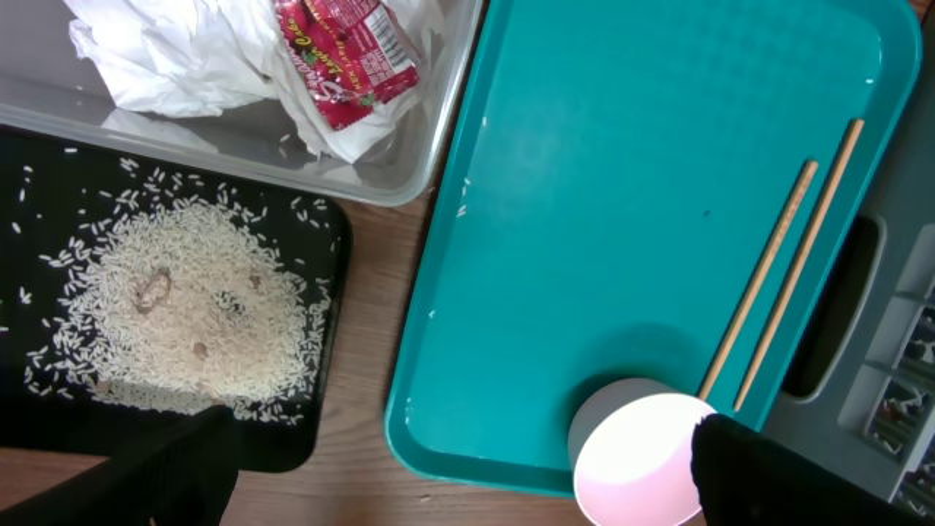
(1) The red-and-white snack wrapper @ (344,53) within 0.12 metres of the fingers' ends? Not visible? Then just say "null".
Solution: No
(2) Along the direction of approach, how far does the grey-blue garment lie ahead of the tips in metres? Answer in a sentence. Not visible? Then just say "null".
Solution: null
